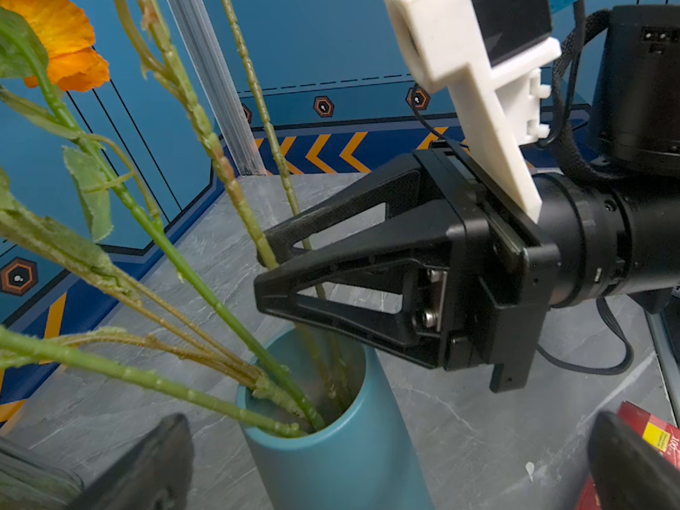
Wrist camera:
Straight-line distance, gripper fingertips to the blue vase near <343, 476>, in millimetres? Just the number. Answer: 121
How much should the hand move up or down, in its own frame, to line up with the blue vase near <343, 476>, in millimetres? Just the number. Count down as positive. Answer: 105
